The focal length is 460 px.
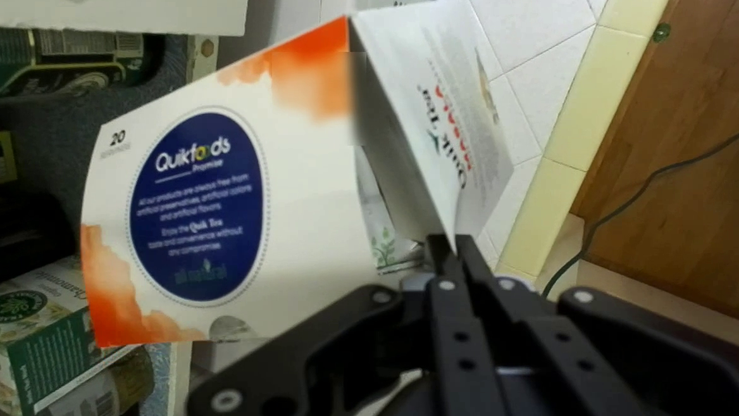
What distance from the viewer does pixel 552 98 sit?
21.89 inches

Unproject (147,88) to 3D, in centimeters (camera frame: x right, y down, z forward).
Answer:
(-16.1, -8.7, 33.5)

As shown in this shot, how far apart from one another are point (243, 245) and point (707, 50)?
1.45 meters

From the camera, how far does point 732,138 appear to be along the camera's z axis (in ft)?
4.05

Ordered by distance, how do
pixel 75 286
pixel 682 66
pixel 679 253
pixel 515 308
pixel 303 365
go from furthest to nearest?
1. pixel 679 253
2. pixel 682 66
3. pixel 75 286
4. pixel 515 308
5. pixel 303 365

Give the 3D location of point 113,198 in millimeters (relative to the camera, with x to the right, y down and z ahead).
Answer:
(-100, -4, 179)

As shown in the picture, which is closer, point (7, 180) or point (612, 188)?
point (7, 180)

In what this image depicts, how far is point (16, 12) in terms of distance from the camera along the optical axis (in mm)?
188

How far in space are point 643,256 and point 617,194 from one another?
0.20 m

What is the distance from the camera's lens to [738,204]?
4.171 ft

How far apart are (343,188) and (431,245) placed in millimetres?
42

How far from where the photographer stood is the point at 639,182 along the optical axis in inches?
53.60

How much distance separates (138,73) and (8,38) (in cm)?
8.7

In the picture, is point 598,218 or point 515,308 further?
point 598,218

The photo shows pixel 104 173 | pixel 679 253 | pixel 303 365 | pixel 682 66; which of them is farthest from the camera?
pixel 679 253

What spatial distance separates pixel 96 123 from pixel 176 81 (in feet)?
0.33

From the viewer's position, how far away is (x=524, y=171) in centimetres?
59.6

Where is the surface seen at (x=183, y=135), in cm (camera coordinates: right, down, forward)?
(-6.5, -2.5, 16.2)

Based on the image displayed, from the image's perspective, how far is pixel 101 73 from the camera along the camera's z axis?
0.927ft

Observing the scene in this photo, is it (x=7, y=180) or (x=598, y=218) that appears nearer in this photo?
(x=7, y=180)

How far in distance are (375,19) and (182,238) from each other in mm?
96

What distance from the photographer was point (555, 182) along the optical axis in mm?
584

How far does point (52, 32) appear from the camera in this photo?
24.4 cm
